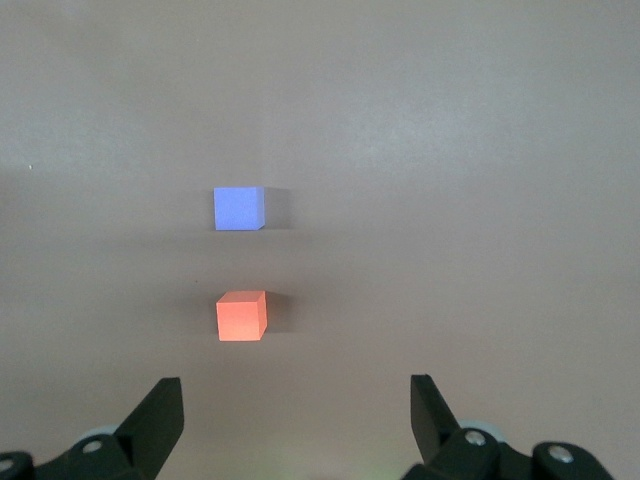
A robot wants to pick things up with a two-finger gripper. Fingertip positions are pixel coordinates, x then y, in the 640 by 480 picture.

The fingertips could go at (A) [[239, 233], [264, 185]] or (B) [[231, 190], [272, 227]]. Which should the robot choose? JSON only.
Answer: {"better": "A", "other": "finger_hits_object"}

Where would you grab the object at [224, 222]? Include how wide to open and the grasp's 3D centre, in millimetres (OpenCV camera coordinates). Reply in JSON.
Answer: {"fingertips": [[233, 179], [258, 234]], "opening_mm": 88, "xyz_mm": [-112, -51, 572]}

